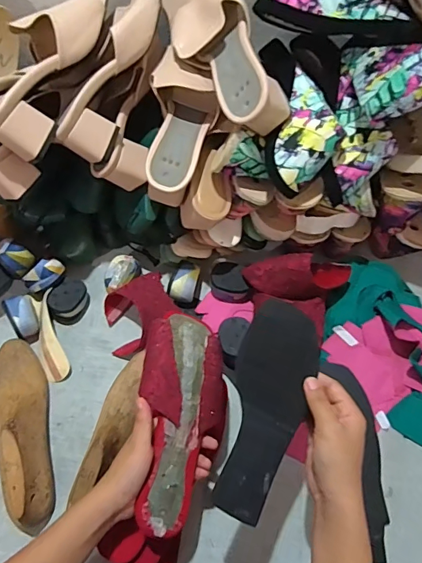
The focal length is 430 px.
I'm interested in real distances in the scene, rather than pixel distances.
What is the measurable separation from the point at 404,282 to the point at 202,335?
1.205 feet

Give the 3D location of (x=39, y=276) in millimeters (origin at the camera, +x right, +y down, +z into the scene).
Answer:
(-251, -8, 620)

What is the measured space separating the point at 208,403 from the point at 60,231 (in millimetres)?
355

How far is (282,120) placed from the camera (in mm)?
513

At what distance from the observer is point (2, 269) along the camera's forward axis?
627 mm

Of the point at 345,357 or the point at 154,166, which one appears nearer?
the point at 154,166

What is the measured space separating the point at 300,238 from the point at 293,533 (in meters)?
0.39

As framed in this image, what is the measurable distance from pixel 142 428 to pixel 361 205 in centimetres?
38.6

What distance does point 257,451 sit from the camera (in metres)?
0.39

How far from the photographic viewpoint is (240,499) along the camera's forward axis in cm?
37.3

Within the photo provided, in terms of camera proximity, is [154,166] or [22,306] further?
[22,306]

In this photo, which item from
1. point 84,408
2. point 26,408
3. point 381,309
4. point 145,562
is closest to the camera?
point 145,562

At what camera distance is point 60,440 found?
56.0 centimetres

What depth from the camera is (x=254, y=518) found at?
0.37 meters

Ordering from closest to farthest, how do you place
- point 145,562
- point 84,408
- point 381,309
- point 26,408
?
point 145,562 → point 26,408 → point 84,408 → point 381,309

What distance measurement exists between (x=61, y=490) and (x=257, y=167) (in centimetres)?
47.5

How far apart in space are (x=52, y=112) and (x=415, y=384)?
0.60 metres

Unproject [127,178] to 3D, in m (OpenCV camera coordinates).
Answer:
(-0.109, -0.134, 0.567)

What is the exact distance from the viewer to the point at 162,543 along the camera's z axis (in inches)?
18.45

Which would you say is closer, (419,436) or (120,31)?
(120,31)

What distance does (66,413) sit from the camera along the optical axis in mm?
577

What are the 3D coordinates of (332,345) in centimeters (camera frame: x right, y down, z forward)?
(17.5, 9.4, 63.3)

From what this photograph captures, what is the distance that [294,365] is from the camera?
0.43m
